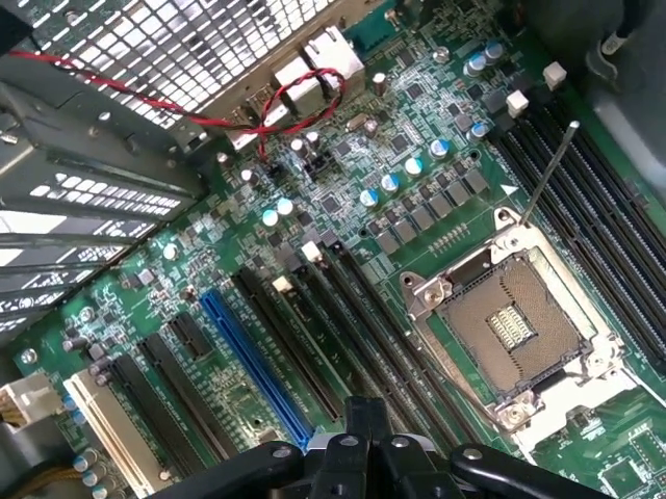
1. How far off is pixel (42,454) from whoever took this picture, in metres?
Maybe 0.214 metres.
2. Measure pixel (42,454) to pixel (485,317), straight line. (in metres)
My estimate is 0.241 metres.
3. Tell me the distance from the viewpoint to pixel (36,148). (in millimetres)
I'd say 106 millimetres.
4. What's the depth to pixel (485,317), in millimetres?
202 millimetres or so.
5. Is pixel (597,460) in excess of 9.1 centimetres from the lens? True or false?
true
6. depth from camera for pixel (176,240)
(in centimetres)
Its depth is about 21.7 centimetres.
